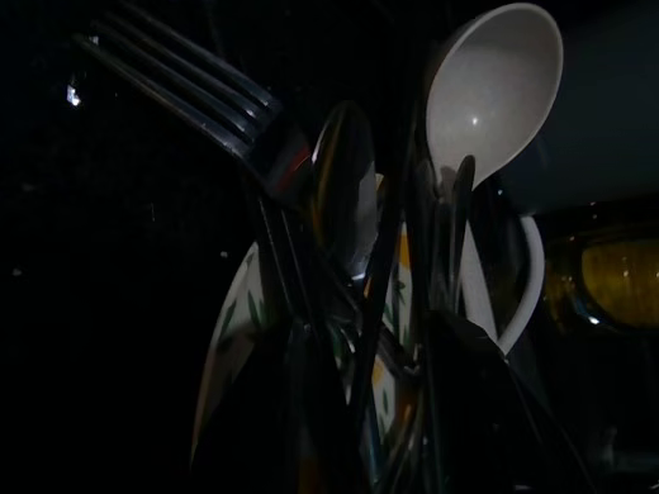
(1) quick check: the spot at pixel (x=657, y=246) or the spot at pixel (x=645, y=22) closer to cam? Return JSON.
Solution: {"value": "spot at pixel (x=645, y=22)"}
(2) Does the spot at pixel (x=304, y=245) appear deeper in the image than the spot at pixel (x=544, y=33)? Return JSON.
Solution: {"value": false}
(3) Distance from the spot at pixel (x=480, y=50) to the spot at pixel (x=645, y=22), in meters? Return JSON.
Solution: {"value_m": 0.115}
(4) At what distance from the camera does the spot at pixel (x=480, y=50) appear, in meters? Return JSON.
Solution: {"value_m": 0.220}
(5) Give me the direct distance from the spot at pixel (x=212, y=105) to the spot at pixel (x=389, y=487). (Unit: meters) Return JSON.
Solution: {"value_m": 0.104}
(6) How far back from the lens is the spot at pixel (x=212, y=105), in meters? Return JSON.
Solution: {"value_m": 0.113}
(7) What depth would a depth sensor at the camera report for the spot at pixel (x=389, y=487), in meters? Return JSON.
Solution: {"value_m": 0.132}
